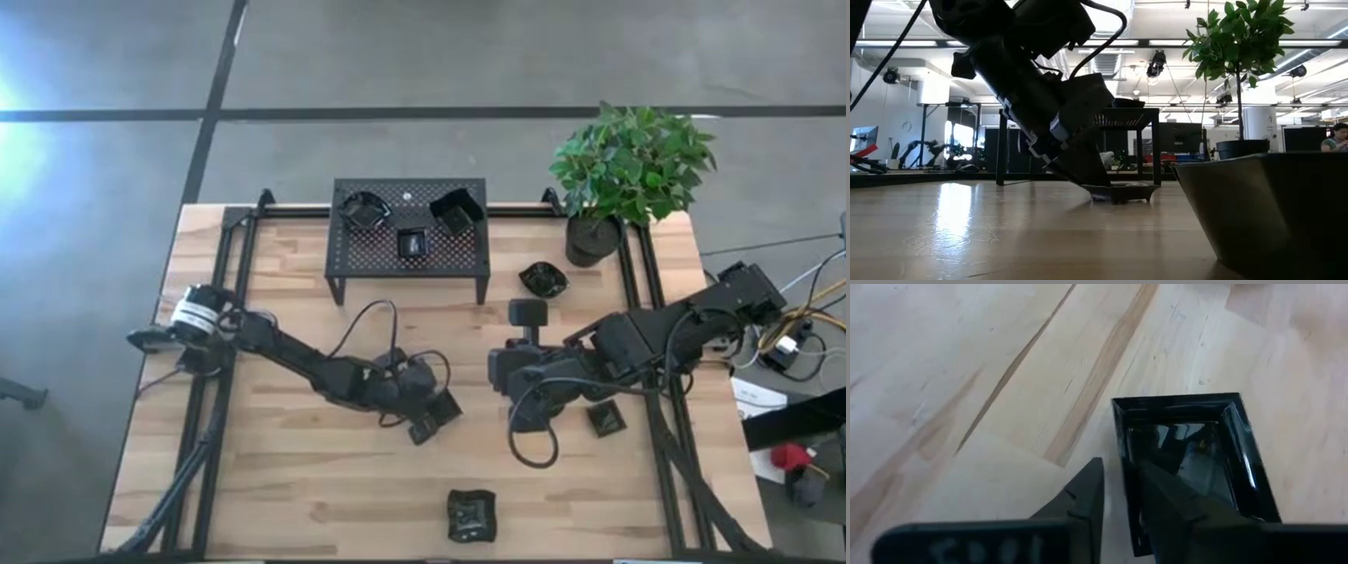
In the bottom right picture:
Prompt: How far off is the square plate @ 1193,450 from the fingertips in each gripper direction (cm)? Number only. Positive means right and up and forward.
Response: (3.0, 0.8, 0.4)

